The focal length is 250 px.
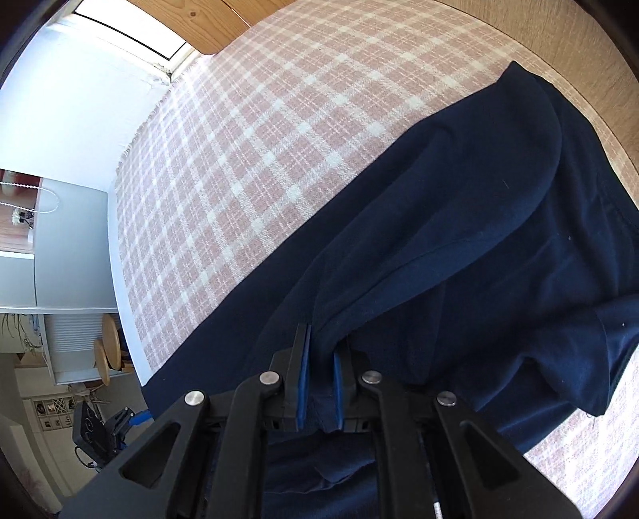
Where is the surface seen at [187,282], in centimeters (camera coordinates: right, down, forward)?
(-13.3, 1.5, 22.1)

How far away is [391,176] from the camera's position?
0.438ft

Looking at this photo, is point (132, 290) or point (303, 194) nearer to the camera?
point (303, 194)

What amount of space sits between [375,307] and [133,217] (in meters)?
0.390

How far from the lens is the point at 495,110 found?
100mm

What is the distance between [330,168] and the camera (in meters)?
0.167

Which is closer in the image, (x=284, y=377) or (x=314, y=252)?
(x=284, y=377)

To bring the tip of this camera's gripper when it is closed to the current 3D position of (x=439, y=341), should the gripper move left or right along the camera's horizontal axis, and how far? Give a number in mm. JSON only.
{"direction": "right", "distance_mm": 63}

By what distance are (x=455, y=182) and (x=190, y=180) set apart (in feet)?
0.850

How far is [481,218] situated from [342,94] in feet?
0.499

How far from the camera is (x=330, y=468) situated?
119mm

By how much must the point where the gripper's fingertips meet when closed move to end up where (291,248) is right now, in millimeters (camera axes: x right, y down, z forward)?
(-19, -49, 25)

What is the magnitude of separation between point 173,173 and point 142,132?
0.267 m

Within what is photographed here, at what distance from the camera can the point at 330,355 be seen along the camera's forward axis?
11.0 cm

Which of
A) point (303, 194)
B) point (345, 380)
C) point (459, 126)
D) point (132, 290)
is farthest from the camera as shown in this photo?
point (132, 290)

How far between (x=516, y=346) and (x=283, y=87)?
284 millimetres

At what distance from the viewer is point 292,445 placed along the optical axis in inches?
5.27

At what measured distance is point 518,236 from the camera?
10.2 cm

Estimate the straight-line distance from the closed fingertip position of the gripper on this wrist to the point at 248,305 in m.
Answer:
0.057

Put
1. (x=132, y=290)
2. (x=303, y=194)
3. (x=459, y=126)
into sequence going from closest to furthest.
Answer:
(x=459, y=126) < (x=303, y=194) < (x=132, y=290)

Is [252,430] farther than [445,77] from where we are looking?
No

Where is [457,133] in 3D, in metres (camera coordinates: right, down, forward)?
(0.080, -0.079, 0.113)

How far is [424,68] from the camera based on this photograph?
0.140 m

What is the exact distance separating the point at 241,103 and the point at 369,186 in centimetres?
19.7

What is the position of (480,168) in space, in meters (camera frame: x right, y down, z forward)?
(0.088, -0.055, 0.107)

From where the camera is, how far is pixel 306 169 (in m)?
0.176

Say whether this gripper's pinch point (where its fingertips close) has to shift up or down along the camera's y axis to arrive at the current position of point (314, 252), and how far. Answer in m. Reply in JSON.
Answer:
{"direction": "up", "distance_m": 0.046}
